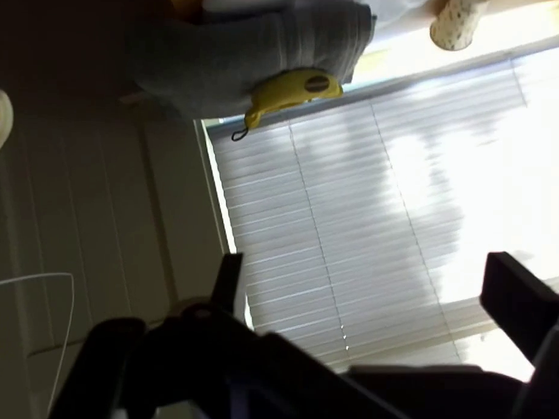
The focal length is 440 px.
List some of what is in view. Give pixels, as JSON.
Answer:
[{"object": "wire", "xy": [23, 278]}]

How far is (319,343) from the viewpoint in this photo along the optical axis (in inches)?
35.13

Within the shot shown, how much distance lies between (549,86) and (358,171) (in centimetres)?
46.0

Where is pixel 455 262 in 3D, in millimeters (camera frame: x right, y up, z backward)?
(362, -109, -910)

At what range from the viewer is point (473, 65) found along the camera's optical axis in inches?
38.46

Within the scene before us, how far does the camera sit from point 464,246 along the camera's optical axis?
36.04 inches

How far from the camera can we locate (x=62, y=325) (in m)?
0.899

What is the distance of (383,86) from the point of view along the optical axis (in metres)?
0.963

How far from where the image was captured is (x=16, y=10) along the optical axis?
3.368 feet

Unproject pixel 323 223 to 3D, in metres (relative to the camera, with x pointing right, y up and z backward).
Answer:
(0.093, -0.029, -0.935)

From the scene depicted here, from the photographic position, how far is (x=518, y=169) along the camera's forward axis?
93.9 cm

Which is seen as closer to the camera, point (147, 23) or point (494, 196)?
point (147, 23)

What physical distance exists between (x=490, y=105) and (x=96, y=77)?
86.6 centimetres

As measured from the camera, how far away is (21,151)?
0.968 metres

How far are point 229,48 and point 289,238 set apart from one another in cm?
40.5

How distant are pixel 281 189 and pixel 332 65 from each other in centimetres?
29.0

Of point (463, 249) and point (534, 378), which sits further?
point (463, 249)

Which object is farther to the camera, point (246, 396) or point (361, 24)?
point (361, 24)
